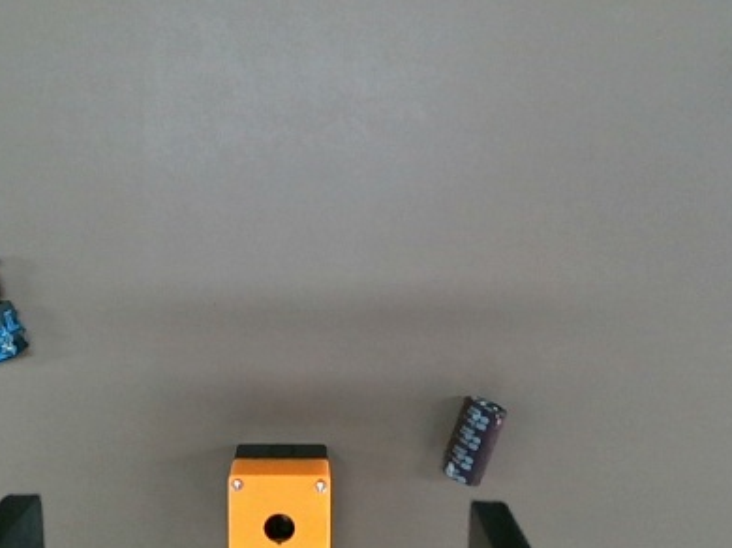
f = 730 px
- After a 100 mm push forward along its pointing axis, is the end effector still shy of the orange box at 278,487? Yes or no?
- yes
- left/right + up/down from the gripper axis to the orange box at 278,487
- left by 9 mm, down by 144 mm
